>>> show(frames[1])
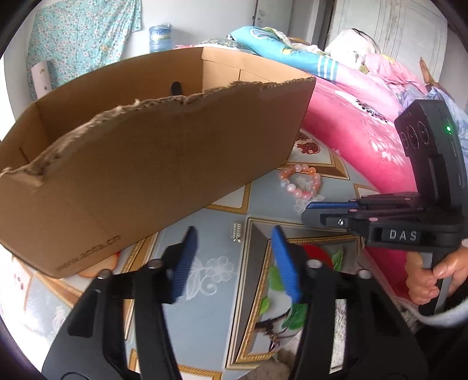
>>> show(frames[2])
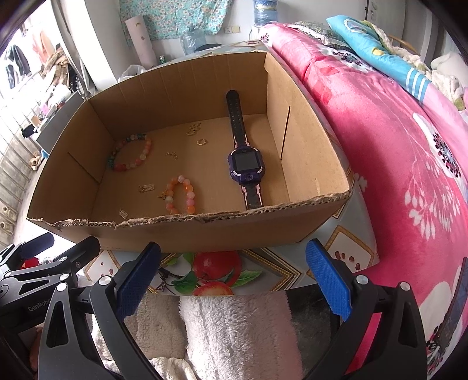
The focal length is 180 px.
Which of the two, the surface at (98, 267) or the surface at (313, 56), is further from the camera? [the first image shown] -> the surface at (313, 56)
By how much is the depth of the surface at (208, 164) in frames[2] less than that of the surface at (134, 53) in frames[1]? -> 107.9cm
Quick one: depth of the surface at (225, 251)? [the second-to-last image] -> ~14.0cm
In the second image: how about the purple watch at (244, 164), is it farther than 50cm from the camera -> no
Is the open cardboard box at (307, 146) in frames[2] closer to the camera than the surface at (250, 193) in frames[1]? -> yes
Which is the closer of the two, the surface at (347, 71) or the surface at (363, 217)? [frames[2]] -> the surface at (363, 217)
